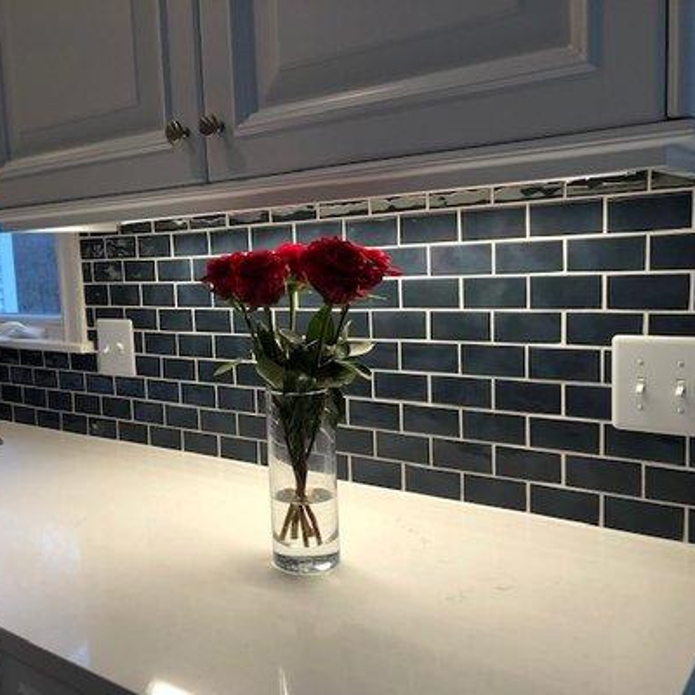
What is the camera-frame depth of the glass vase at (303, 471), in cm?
100.1
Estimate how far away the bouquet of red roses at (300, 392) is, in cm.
96.8
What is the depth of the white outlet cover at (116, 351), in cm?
166.1
